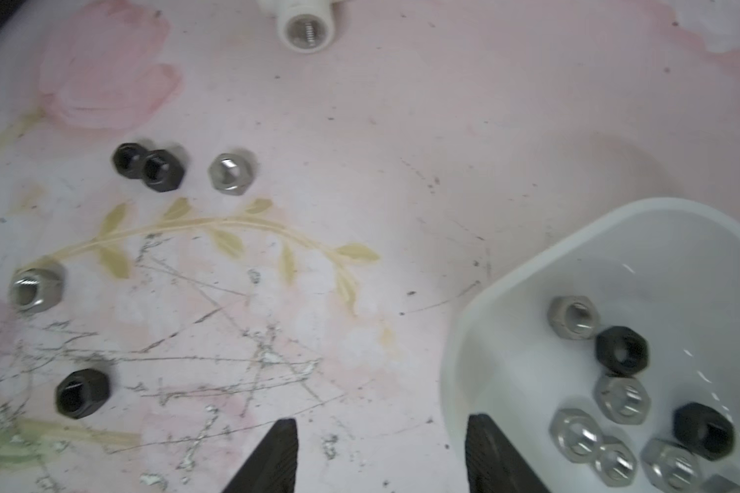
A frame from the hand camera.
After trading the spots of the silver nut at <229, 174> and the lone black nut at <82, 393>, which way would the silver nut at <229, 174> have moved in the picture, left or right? left
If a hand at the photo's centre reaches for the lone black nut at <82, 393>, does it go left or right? left
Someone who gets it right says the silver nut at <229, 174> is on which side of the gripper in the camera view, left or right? left
